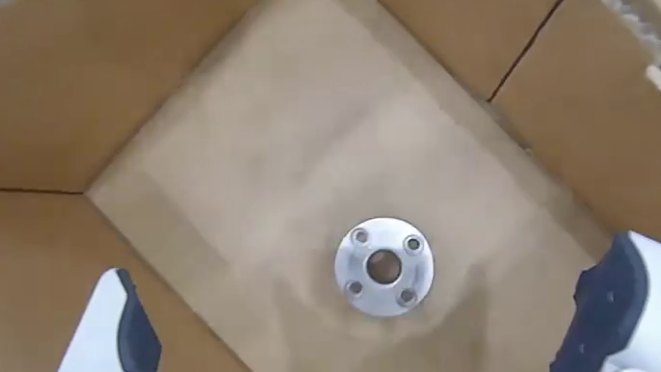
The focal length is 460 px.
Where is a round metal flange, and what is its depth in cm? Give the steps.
Location: (382, 262)
Endpoints: (334, 267), (433, 267)
Apparent span = 433 − 334 = 99 px
True span ≈ 5.7 cm
Distance from the camera = focal length × true span / apparent span = 460 × 5.7 / 99 = 26.5 cm
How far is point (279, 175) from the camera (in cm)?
28.0
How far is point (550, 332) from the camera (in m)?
0.272
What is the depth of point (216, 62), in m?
0.277
